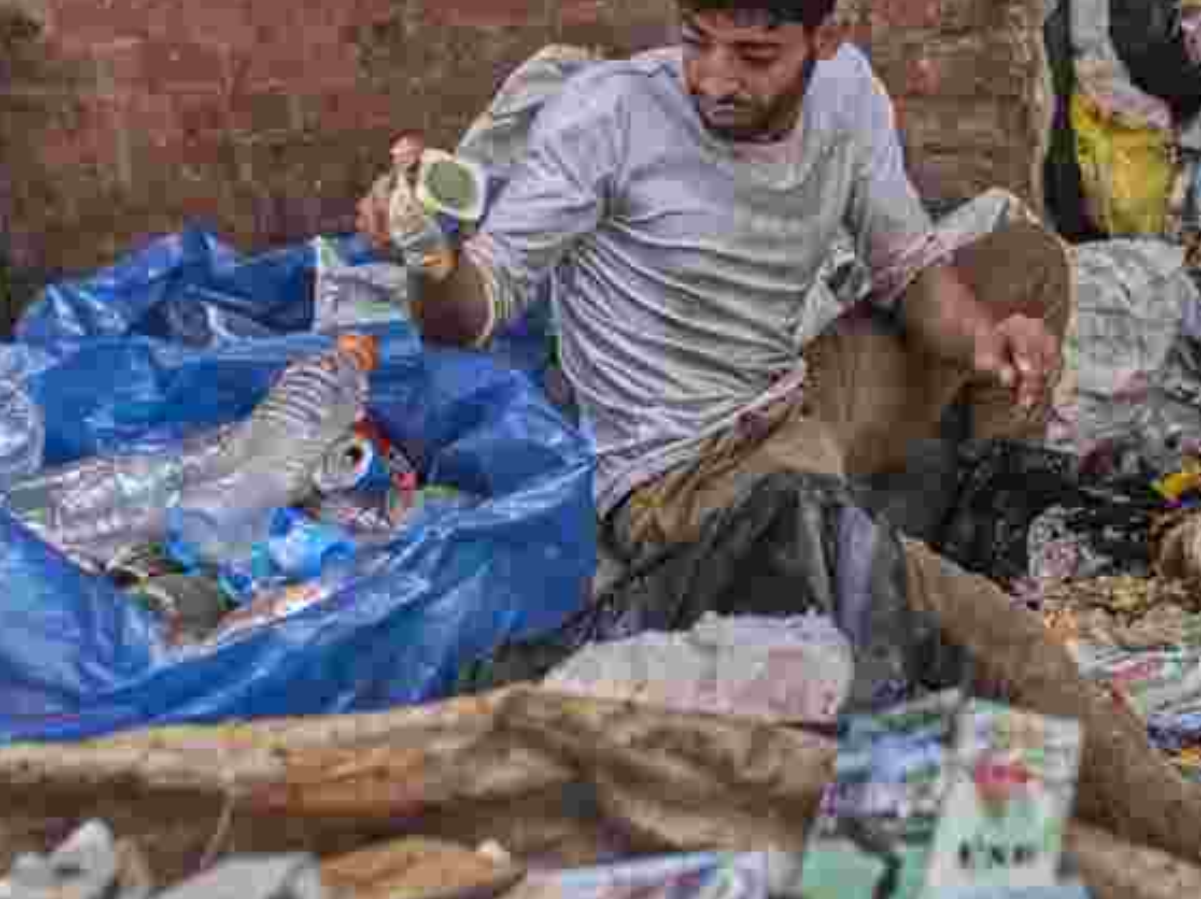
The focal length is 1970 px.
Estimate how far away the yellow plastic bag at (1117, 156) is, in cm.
410.5
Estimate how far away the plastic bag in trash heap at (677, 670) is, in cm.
224.8
